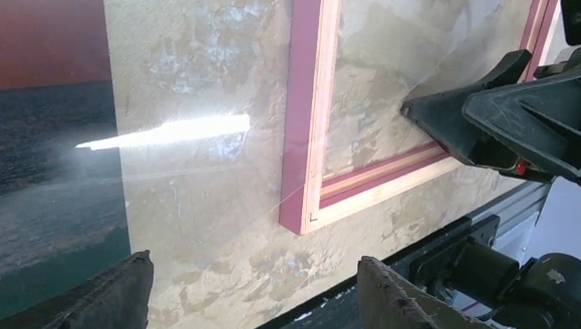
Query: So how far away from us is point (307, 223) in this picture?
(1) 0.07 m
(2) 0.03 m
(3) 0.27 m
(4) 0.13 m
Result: 3
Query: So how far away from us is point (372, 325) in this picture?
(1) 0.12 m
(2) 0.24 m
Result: 1
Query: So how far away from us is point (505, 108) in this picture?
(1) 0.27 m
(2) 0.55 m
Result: 1
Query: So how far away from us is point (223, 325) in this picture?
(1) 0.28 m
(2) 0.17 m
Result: 1
